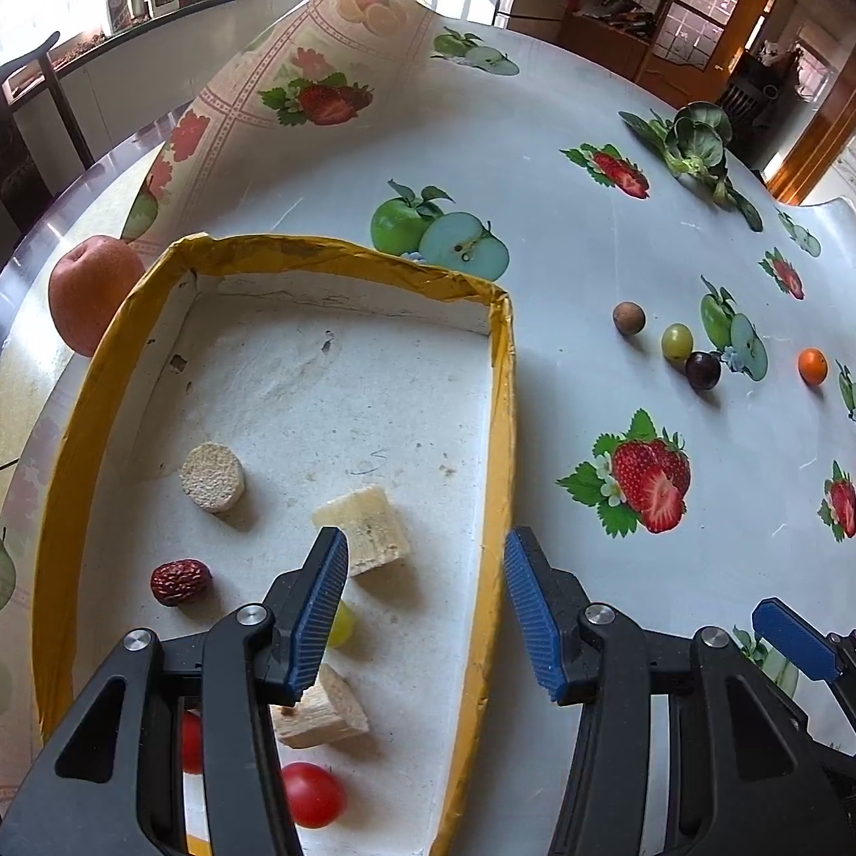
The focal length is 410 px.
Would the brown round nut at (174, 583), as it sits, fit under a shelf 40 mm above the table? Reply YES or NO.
YES
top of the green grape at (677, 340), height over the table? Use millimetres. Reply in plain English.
Measured up from the table, the highest point of the green grape at (677, 340) is at 21 mm.
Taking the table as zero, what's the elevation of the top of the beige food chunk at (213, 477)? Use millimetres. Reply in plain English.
The top of the beige food chunk at (213, 477) is 16 mm above the table.
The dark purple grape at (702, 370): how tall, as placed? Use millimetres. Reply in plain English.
The dark purple grape at (702, 370) rises 24 mm from the table.
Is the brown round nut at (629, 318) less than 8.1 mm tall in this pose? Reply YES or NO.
NO
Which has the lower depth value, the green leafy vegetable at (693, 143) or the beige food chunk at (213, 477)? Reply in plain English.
Of the two, the green leafy vegetable at (693, 143) and the beige food chunk at (213, 477), the one nearest the camera is the beige food chunk.
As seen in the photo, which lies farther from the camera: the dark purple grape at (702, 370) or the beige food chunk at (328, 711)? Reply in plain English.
Between the dark purple grape at (702, 370) and the beige food chunk at (328, 711), the greater distance from the camera belongs to the dark purple grape.
